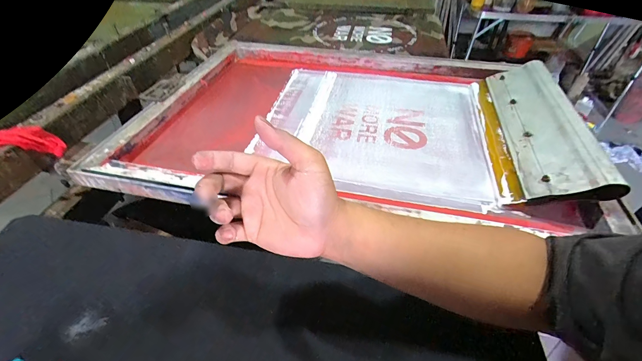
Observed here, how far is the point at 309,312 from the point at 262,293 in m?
0.051

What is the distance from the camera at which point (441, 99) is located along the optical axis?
0.584 meters

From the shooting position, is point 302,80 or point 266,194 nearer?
point 266,194

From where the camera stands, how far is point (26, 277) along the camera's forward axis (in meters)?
0.320

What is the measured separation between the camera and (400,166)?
454 millimetres

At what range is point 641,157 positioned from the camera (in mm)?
1628

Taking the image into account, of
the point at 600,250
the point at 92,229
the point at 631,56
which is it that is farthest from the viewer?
the point at 631,56

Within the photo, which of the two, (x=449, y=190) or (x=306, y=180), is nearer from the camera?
(x=306, y=180)

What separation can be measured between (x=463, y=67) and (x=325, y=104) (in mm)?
300

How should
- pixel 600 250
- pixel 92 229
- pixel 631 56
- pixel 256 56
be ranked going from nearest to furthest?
pixel 600 250 → pixel 92 229 → pixel 256 56 → pixel 631 56

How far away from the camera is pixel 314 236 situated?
234mm

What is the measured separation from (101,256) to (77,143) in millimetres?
294

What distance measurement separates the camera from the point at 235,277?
324 mm

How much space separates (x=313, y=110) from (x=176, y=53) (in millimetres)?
431

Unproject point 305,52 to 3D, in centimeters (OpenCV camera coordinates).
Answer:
(-3.6, -30.3, 72.5)

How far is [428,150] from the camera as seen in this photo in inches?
18.64

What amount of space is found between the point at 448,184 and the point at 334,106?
0.856ft

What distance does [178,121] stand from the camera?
0.549 m

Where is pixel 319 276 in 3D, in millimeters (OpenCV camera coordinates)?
(-1, 99, 318)

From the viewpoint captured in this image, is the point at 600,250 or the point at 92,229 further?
the point at 92,229

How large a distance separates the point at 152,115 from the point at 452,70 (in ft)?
1.888

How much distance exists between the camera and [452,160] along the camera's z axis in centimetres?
45.4

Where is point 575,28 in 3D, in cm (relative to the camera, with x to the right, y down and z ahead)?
(141.4, -84.5, 170.4)
